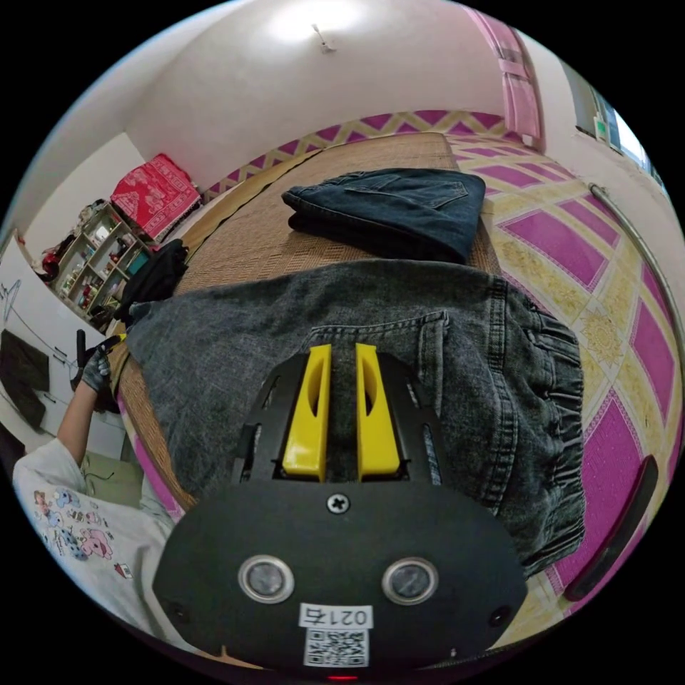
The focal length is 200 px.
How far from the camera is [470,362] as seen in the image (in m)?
0.147

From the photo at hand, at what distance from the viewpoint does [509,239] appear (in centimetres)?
25.0

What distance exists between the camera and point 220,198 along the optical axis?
169.8 cm

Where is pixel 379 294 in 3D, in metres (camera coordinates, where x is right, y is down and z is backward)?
(0.040, -0.064, -0.229)

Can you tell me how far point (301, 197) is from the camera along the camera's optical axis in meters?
0.358

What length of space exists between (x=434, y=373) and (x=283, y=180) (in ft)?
4.282

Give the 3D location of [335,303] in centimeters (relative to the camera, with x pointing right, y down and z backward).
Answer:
(-1.2, -5.8, -24.9)

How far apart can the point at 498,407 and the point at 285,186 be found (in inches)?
45.84

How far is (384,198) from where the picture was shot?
0.957ft

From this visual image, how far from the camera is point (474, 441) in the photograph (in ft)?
0.391

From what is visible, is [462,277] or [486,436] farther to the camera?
[462,277]

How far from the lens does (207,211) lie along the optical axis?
1.477 m

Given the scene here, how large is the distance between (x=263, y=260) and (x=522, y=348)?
48.9cm

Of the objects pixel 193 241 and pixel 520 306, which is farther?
pixel 193 241

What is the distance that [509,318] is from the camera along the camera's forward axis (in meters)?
0.156

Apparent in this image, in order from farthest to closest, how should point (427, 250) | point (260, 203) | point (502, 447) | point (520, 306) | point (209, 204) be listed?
point (209, 204) > point (260, 203) > point (427, 250) > point (520, 306) > point (502, 447)

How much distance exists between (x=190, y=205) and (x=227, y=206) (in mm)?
1955

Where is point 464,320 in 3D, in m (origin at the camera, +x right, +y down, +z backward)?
(0.114, -0.028, -0.174)

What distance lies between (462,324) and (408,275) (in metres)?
0.083

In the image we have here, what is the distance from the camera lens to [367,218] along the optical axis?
0.286 meters

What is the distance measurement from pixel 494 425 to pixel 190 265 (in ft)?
3.249

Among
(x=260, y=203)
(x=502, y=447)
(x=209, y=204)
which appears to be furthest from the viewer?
(x=209, y=204)

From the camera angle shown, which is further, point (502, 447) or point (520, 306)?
point (520, 306)
